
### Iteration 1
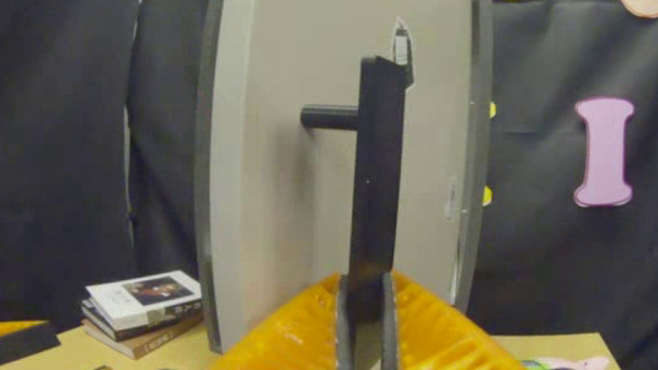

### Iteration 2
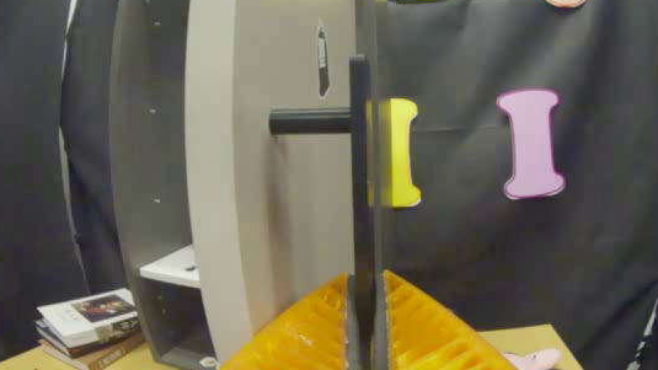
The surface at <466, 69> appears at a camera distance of 89.7 centimetres.
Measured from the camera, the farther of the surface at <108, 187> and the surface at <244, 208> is the surface at <108, 187>.
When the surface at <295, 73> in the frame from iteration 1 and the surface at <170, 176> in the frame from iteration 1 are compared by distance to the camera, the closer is the surface at <295, 73> in the frame from iteration 1.
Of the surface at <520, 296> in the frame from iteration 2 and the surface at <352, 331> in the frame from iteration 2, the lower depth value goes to the surface at <352, 331> in the frame from iteration 2.
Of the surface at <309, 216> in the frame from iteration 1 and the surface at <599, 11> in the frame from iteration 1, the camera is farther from the surface at <599, 11> in the frame from iteration 1.
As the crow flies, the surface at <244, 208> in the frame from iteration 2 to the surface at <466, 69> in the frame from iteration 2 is 93.4 centimetres.
